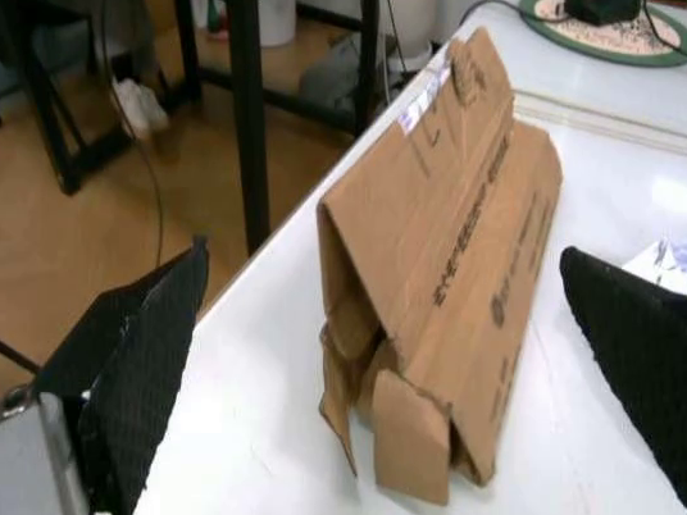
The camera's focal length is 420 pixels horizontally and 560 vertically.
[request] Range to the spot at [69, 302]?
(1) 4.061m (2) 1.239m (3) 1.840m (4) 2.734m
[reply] (2) 1.239m
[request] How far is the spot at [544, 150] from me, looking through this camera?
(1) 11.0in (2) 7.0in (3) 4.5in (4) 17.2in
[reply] (1) 11.0in
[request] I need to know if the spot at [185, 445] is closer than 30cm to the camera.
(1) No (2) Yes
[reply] (2) Yes
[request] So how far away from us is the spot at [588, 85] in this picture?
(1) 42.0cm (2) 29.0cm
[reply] (1) 42.0cm
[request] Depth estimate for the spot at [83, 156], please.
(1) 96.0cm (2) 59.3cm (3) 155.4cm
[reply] (3) 155.4cm
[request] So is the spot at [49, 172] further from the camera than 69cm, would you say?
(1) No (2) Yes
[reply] (2) Yes
